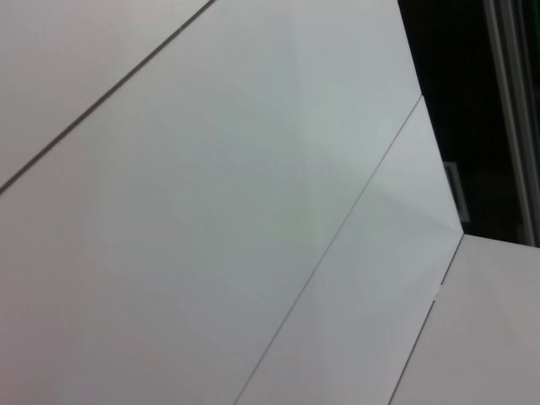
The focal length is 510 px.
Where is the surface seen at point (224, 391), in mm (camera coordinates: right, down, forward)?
(-51, 235, 653)

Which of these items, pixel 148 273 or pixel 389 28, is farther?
pixel 389 28

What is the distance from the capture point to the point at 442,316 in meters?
1.101

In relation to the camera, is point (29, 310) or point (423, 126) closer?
point (29, 310)

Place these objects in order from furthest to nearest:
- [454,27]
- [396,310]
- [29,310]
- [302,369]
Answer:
[454,27] > [396,310] > [302,369] > [29,310]

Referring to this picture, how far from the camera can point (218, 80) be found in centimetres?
59.6

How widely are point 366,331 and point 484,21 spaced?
6.471 ft

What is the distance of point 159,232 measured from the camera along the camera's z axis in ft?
1.806

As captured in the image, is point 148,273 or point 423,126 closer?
point 148,273

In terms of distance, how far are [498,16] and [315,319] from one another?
190.4cm

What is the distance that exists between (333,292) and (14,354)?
50.4 cm

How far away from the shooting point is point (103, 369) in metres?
0.515

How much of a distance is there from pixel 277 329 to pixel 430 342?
0.482m

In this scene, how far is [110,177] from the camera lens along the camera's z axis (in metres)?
0.502

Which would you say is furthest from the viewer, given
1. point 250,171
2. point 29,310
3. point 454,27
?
point 454,27

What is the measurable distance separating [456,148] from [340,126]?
2.593 meters

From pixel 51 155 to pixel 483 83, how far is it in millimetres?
2646

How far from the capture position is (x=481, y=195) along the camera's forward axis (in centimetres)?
336.3

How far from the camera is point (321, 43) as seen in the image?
0.740 meters

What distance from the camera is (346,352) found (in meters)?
0.877

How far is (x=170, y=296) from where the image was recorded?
0.571m

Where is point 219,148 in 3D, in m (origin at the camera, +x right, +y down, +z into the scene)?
(-0.053, -0.067, 0.607)

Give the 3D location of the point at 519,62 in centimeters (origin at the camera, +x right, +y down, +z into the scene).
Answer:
(111.9, -62.6, 227.9)
